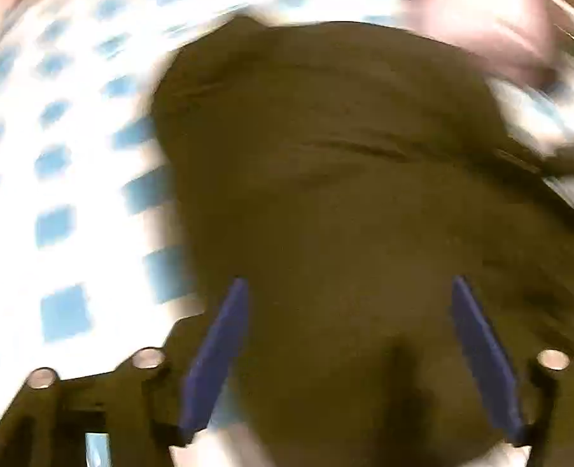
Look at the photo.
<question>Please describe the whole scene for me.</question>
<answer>A large, dark olive-brown piece of what looks like cloth fills much of a blurry view. Beneath it is a white surface with a pattern of blue squares, and something pinkish sits near the top right. Parts of a gripper, with dark and bluish pieces and round metal fasteners, show along the bottom.</answer>
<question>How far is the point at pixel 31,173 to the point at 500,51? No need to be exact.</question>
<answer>Approx. 717mm.</answer>
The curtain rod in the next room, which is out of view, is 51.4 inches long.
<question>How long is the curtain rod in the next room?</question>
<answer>The curtain rod is 51.4 inches long.</answer>
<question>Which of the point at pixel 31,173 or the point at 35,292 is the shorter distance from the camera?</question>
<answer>The point at 35,292.</answer>
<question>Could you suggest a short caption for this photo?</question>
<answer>Dark cloth on a patterned surface</answer>
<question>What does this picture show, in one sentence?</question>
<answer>It shows a blurry close view of a dark, cloth-like item lying on a white and blue patterned surface, with gripper parts at the bottom edge.</answer>
